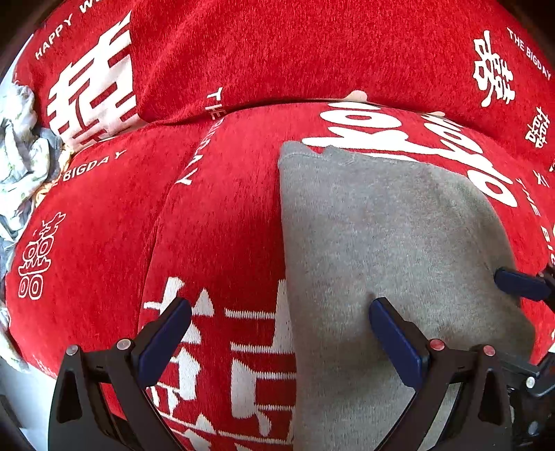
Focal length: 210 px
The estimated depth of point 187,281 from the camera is 17 cm.
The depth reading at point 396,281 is 11 cm.
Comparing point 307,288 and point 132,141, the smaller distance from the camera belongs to point 307,288.
